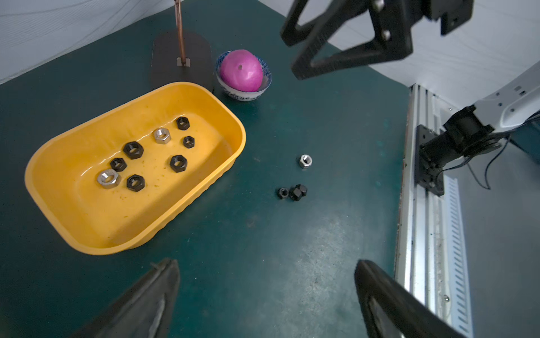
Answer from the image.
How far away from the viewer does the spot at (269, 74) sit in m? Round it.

0.40

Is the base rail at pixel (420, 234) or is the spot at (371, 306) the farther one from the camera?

base rail at pixel (420, 234)

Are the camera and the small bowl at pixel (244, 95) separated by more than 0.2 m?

yep

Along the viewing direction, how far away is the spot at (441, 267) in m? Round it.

0.35

